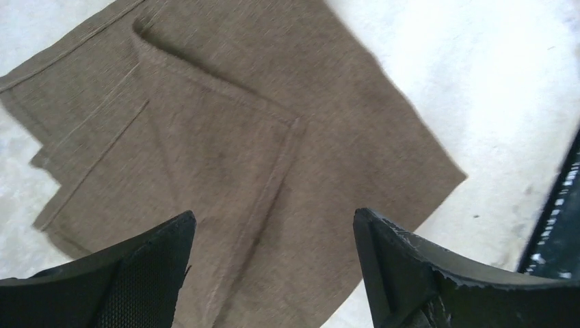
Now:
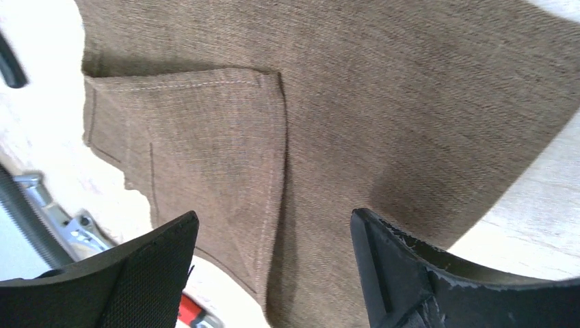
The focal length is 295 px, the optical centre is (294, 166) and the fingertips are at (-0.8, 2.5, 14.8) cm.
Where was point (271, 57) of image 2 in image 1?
[307, 110]
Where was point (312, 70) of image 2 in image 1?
[330, 130]
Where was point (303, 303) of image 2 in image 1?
[233, 323]
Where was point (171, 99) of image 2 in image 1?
[216, 101]
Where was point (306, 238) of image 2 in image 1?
[266, 255]
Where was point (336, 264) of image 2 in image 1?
[288, 279]
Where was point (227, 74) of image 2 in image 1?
[268, 106]
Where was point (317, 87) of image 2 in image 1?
[328, 142]
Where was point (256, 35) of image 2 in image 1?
[305, 93]
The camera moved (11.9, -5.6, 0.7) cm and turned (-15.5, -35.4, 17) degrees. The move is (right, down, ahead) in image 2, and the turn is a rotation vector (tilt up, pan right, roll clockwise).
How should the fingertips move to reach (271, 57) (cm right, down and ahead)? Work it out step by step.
Same point in image 1: (307, 110)
Lens distortion: small
Corrected for the turn = (307, 110) rotated by (15.5, 35.4, -17) degrees = (494, -44)
Shift in x = 494 - 271 = 223 px
Pixels from centre = 494 - 294 = 200 px
Depth = (focal length * move right - pixels from centre * move ahead) / shift = (295 * 11.9 - 200 * 0.7) / 223 = (3510.5 - 140) / 223 = 3370.5 / 223 = 15.1 cm
Right of the camera = (x - centre x) * depth / focal length = (271 - 294) * 15.1 / 295 = -1.2 cm
Down from the camera = (y - centre y) * depth / focal length = (57 - 166) * 15.1 / 295 = -5.6 cm
From the fingertips = (right, down, depth) - fingertips = (-1.2, -5.6, 15.1) - (-0.8, 2.5, 14.8) = (-0.4, -8.1, 0.3) cm
Would closing now pinch that exact spot? no
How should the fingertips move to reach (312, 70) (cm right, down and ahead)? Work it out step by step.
Same point in image 1: (330, 130)
Lens distortion: small
Corrected for the turn = (330, 130) rotated by (15.5, 35.4, -17) degrees = (541, -35)
Shift in x = 541 - 312 = 229 px
Pixels from centre = 541 - 294 = 247 px
Depth = (focal length * move right - pixels from centre * move ahead) / shift = (295 * 11.9 - 247 * 0.7) / 229 = (3510.5 - 172.9) / 229 = 3337.6 / 229 = 14.6 cm
Right of the camera = (x - centre x) * depth / focal length = (312 - 294) * 14.6 / 295 = 0.9 cm
Down from the camera = (y - centre y) * depth / focal length = (70 - 166) * 14.6 / 295 = -4.8 cm
From the fingertips = (right, down, depth) - fingertips = (0.9, -4.8, 14.6) - (-0.8, 2.5, 14.8) = (1.7, -7.3, -0.2) cm
Would closing now pinch that exact spot? no
